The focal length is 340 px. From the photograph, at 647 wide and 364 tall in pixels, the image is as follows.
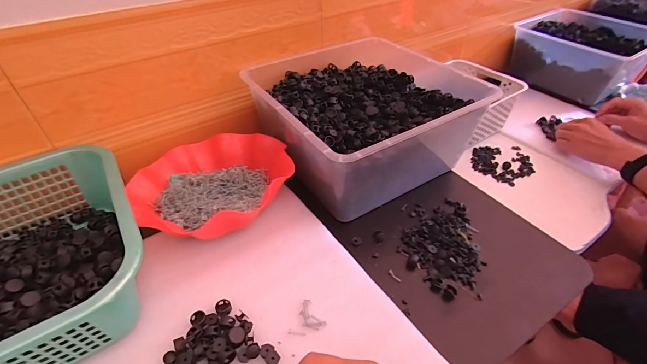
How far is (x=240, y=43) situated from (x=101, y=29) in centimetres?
19.0

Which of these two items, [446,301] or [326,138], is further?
[326,138]

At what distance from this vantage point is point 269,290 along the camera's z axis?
39.8 cm

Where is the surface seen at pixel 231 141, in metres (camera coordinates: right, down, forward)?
(-0.153, -0.067, 0.558)

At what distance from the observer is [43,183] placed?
1.532 feet

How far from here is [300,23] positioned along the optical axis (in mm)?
580

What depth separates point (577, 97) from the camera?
3.074ft

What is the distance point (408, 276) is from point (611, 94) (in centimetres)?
101.5

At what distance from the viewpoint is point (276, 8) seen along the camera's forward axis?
1.767 feet

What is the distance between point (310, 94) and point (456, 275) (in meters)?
0.348

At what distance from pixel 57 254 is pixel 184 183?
0.173m

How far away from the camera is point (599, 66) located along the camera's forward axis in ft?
2.930

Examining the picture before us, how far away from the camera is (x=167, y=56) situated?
489mm

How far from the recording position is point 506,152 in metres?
0.807

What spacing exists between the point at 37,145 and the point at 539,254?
0.691 meters

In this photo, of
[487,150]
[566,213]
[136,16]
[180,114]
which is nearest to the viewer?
[136,16]

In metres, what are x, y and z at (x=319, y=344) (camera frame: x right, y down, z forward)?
(-0.004, 0.170, 0.352)

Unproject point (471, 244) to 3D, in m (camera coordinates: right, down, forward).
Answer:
(0.198, 0.083, 0.449)

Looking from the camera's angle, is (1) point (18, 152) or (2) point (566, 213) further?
(2) point (566, 213)

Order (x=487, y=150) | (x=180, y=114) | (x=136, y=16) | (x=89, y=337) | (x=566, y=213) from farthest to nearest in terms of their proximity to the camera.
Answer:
(x=487, y=150) > (x=566, y=213) > (x=180, y=114) > (x=136, y=16) > (x=89, y=337)

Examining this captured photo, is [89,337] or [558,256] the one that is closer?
[89,337]

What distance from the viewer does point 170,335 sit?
355mm

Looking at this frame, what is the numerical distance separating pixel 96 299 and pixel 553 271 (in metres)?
0.500
